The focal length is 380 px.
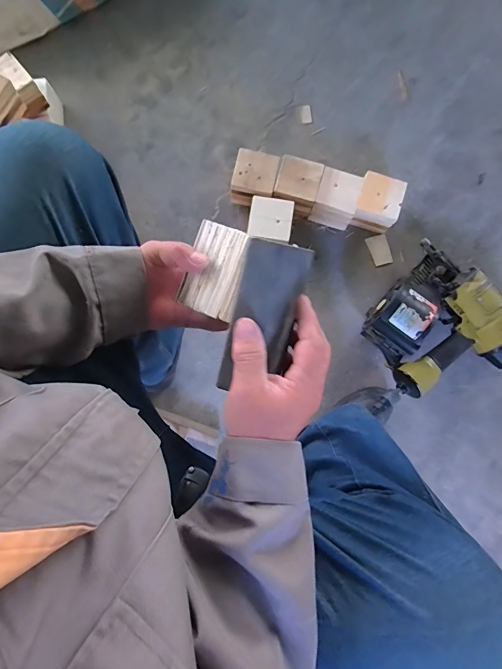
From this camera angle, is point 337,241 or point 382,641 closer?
point 382,641

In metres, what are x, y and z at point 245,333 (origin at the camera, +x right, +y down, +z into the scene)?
(-0.004, -0.001, 0.317)

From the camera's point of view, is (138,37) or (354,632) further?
(138,37)

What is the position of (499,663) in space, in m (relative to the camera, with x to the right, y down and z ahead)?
(0.201, 0.267, 0.305)

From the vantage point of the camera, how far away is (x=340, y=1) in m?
1.01

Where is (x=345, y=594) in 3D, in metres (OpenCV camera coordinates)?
(0.083, 0.227, 0.329)

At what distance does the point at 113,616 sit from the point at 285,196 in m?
0.77

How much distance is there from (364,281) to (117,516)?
0.75m

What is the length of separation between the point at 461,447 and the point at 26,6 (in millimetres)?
1418

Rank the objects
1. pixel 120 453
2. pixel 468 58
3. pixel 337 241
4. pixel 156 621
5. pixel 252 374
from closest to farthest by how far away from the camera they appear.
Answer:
pixel 156 621 < pixel 120 453 < pixel 252 374 < pixel 337 241 < pixel 468 58

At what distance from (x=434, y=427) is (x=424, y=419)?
1.01 inches

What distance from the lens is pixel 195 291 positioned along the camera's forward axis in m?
0.39

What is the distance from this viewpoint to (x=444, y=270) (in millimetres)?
805

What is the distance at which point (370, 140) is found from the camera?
0.91 metres

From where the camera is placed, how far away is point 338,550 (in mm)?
343

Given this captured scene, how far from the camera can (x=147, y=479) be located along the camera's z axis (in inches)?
9.88

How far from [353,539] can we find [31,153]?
49.7cm

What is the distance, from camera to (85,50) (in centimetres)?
94.7

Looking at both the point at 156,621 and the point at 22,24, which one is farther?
the point at 22,24

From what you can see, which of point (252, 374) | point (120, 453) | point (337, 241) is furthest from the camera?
point (337, 241)

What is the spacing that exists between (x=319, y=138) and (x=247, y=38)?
0.32 meters

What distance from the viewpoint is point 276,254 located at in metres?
0.32

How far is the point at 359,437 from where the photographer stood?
0.63 m
